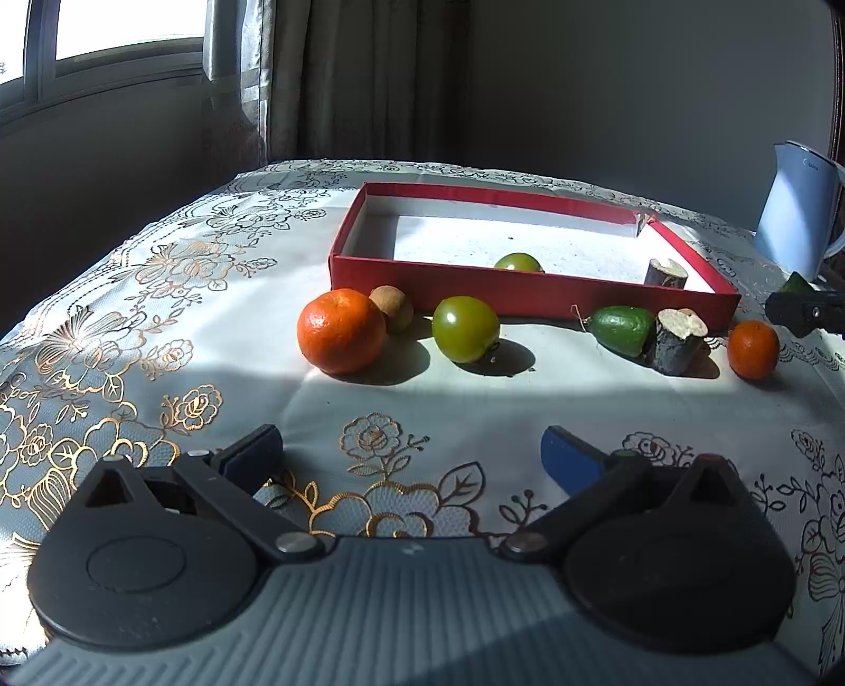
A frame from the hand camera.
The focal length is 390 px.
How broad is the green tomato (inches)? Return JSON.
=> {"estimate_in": 1.4}
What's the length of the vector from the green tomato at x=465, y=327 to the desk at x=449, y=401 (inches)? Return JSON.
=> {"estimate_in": 1.5}
